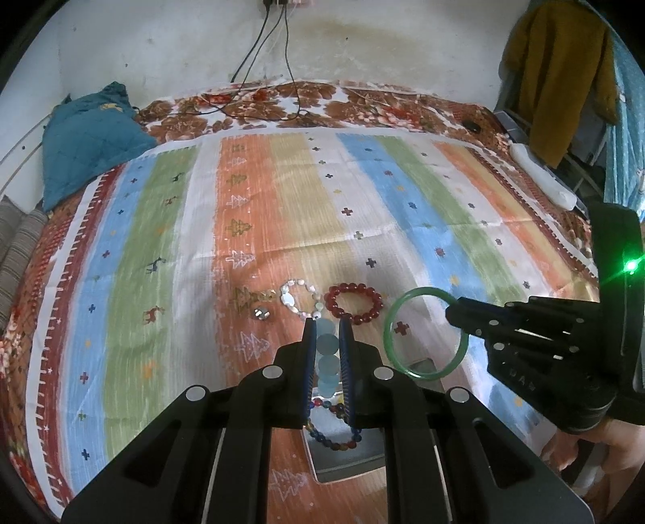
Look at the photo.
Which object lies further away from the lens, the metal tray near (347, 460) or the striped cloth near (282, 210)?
the striped cloth
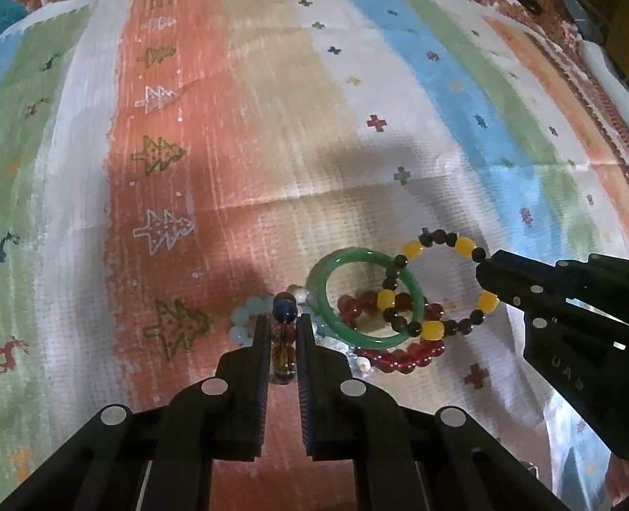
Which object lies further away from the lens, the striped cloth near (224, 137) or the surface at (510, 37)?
the surface at (510, 37)
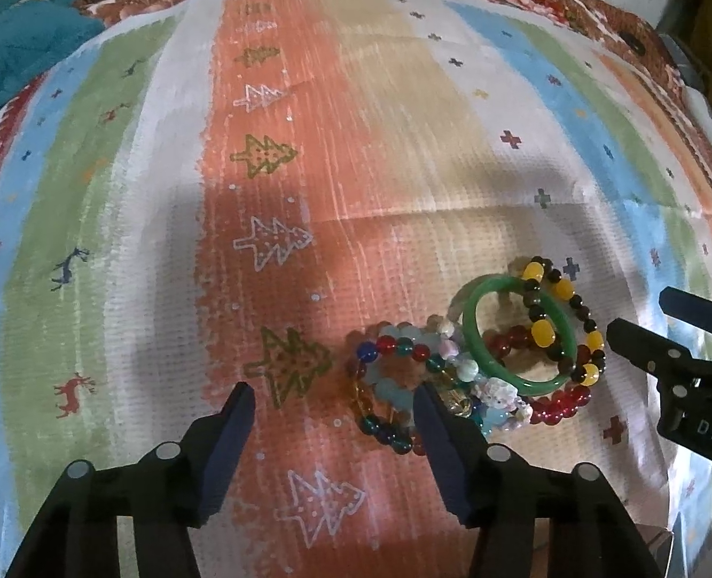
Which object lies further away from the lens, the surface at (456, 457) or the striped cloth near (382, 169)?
the striped cloth near (382, 169)
